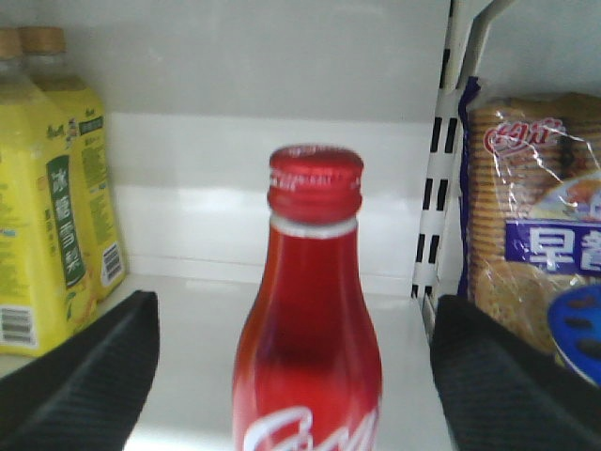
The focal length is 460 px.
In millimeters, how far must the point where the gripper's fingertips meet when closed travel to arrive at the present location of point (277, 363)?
21

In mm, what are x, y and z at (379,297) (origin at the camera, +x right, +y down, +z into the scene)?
(72, 77, 411)

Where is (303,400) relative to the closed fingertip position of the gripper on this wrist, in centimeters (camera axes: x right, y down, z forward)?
(0.2, 2.5, 1.5)

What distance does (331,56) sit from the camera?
1.136ft

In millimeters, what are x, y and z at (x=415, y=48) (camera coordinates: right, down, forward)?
(85, -117, 337)

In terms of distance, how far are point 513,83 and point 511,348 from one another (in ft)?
0.857

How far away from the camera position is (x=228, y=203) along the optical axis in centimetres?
40.4

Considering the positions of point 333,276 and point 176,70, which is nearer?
point 333,276

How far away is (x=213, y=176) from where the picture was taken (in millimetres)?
396

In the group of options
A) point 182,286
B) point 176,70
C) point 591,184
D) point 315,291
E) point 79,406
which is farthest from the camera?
point 182,286

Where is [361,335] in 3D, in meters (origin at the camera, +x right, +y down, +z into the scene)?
(0.020, 0.039, 0.144)

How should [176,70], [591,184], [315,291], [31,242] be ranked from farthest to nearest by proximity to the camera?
[176,70] > [31,242] > [591,184] > [315,291]

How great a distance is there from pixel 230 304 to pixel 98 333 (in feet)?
1.011

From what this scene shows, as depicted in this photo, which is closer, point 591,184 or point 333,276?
point 333,276

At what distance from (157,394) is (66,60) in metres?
0.262

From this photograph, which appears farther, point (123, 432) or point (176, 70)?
point (176, 70)

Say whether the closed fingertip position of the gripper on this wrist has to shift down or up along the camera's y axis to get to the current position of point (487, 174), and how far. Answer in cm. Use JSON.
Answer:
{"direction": "up", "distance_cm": 5.3}

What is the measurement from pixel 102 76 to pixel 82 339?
13.05 inches

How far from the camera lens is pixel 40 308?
0.312 metres

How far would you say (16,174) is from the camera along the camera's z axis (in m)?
0.281

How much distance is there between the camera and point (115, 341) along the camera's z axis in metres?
0.090

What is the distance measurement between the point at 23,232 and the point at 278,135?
190mm

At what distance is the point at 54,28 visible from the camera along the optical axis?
1.101 ft

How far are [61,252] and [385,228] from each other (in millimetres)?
248

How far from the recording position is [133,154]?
39.6 cm

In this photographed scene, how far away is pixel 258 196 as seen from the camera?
1.306ft

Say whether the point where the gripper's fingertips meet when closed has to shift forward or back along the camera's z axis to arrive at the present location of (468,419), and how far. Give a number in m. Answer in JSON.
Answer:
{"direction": "back", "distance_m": 0.028}
